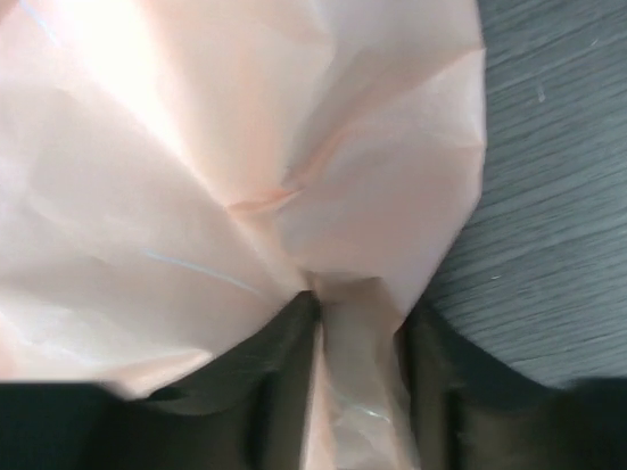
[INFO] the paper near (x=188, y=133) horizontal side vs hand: left
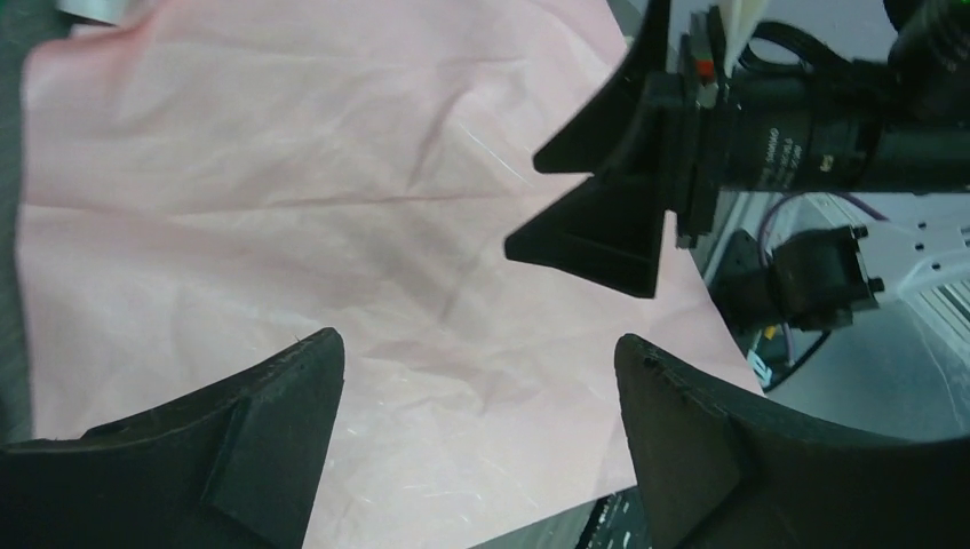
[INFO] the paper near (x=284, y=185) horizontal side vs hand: left
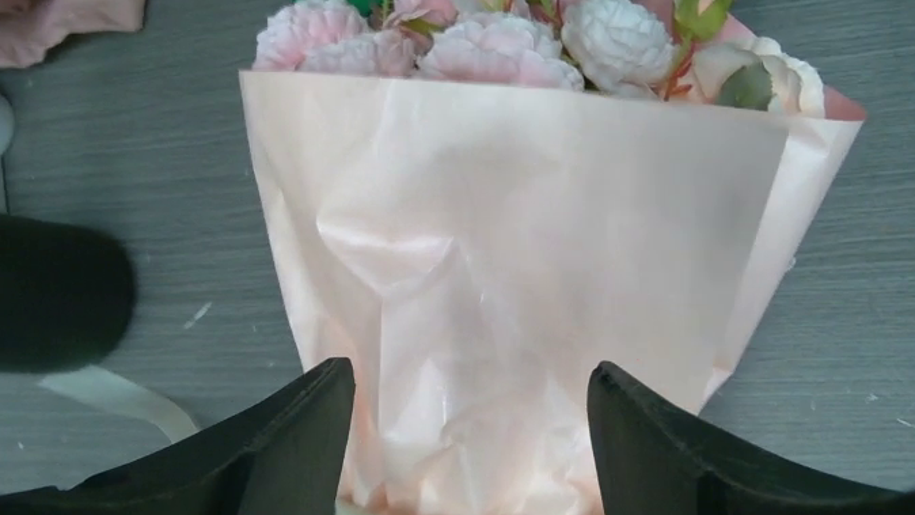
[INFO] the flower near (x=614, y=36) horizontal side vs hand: right
